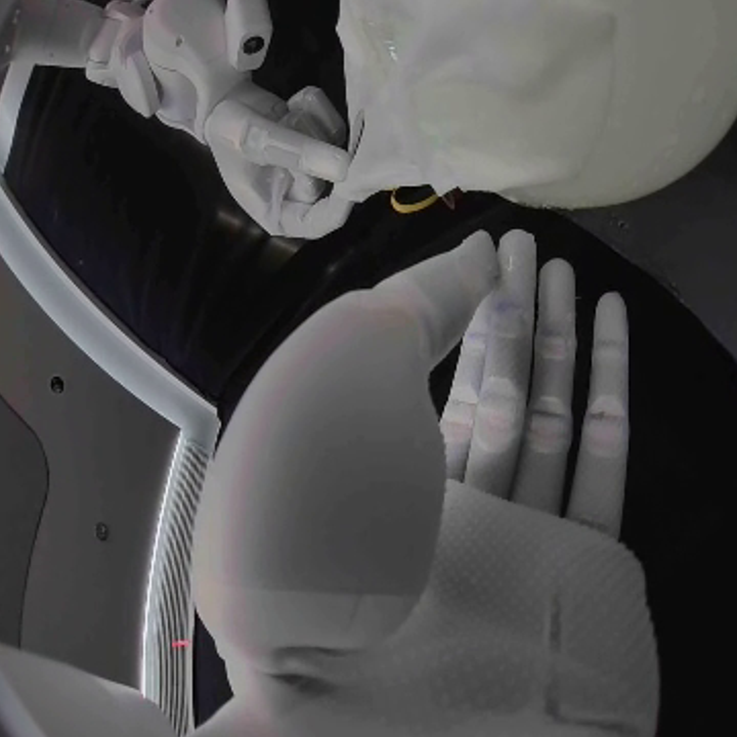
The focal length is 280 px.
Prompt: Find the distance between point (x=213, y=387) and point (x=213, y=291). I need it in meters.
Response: Approximately 0.507 m

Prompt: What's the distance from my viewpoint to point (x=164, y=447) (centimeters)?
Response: Approximately 119.6 cm

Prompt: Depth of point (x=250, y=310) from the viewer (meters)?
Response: Approximately 1.264 m

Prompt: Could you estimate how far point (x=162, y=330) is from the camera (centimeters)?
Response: Approximately 122.4 cm

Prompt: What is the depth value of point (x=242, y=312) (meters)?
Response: Approximately 1.260 m

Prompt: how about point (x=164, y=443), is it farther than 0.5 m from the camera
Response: Yes

